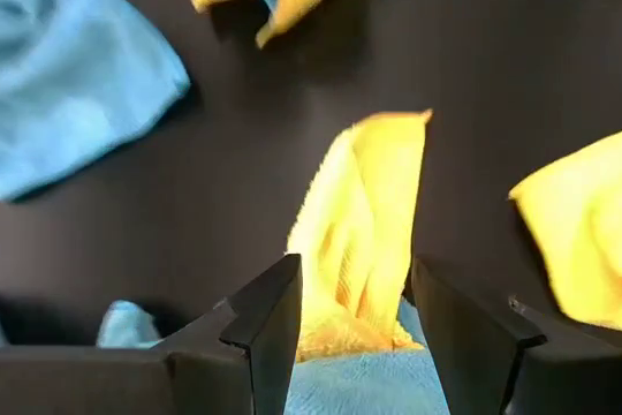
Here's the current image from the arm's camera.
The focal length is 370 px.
Operator: If someone blew on the blue cloth seen at <71, 76> from the side facing the middle of the photo, which way would it drift in the image, right or left?
Robot: left
Operator: From which side should air be blown at the yellow microfiber towel seen at <604, 202> to move it toward the photo's middle, right or left?
Robot: right
Operator: Which way should the yellow microfiber towel seen at <604, 202> slide to get farther from the centre of the photo, right or left?
Robot: right
Operator: To slide the blue cloth seen at <71, 76> away from the centre of the photo, which side of it should you push on, left or right?
Robot: right
